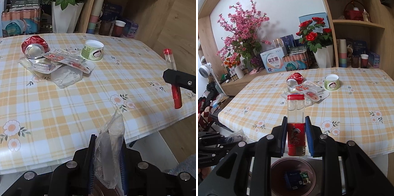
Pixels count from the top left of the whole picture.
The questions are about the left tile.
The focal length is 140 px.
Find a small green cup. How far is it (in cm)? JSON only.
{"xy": [93, 50], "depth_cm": 45.8}
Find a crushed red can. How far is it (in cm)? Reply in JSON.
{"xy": [34, 48], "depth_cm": 37.4}
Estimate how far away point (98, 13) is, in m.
0.66
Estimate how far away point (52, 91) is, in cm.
33.2
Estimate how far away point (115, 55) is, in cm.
57.7
